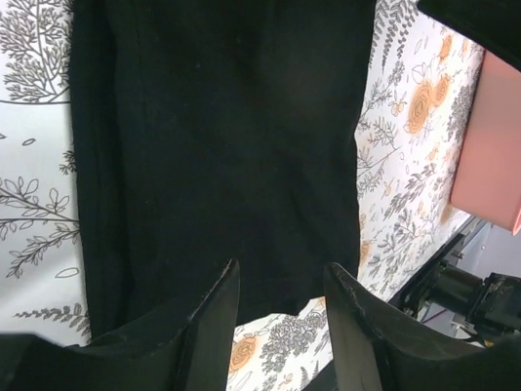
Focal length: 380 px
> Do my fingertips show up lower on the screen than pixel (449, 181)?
yes
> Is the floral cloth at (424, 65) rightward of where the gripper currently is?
yes
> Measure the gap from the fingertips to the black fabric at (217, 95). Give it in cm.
7.9
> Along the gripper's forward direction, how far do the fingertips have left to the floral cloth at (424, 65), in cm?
21.8
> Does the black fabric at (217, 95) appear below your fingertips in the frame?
no
